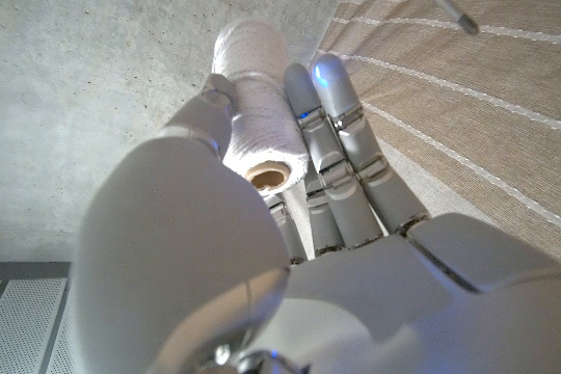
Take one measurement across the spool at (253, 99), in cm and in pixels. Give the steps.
Actual size ≈ 10.8 cm
Endpoints: (237, 22), (273, 193)
Apparent size = √((273 - 237)² + (193 - 22)²) = 175 px
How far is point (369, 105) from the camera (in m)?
0.67
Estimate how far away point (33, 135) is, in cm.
77.9
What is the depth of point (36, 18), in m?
0.63
